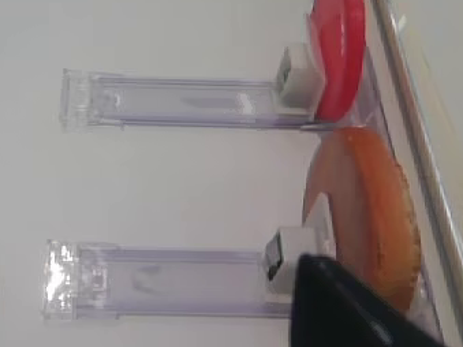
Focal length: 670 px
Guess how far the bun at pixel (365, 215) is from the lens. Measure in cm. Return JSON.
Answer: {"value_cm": 25.6}
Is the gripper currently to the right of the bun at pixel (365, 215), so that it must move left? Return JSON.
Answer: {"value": false}
